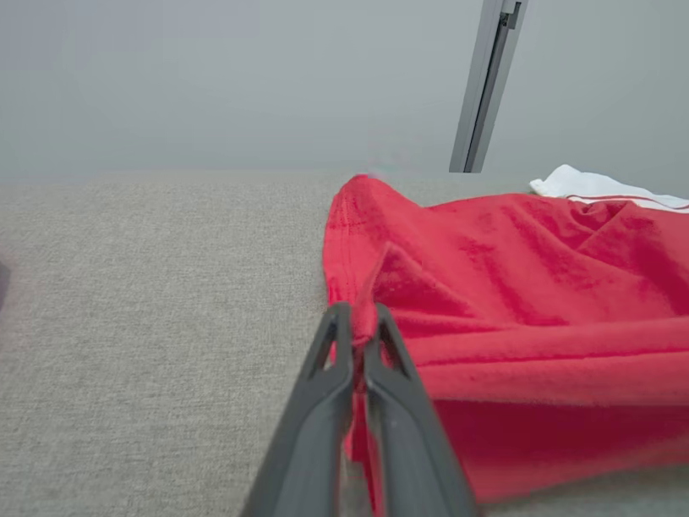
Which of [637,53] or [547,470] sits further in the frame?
[637,53]

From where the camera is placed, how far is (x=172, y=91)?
2.019ft

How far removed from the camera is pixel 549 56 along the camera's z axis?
64.0 cm

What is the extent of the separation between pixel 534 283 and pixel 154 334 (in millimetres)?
209

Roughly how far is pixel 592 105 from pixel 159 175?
68.4 cm

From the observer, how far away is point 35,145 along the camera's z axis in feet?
2.08

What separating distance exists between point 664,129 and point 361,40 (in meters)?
0.57

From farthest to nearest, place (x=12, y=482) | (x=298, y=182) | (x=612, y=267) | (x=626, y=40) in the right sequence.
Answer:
(x=626, y=40)
(x=298, y=182)
(x=612, y=267)
(x=12, y=482)

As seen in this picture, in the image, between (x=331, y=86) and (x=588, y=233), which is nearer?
(x=588, y=233)

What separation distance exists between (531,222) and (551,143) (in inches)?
21.16

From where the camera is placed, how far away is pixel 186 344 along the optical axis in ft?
0.66

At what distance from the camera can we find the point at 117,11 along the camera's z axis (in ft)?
1.82

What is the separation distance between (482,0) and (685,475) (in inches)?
24.69

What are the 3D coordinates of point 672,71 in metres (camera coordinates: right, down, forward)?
(0.545, -0.313, 0.658)

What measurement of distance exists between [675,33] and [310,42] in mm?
572

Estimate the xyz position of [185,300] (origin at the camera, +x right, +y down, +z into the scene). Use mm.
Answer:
(-86, 23, 228)

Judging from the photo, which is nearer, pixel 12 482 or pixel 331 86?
pixel 12 482

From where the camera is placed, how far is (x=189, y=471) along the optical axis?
0.499ft

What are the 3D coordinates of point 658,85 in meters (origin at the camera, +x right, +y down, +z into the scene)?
(0.531, -0.293, 0.671)

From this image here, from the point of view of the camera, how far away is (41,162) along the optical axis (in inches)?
25.58

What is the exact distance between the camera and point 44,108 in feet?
2.00

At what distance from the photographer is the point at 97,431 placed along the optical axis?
165 millimetres

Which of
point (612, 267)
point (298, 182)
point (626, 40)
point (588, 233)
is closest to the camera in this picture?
point (612, 267)
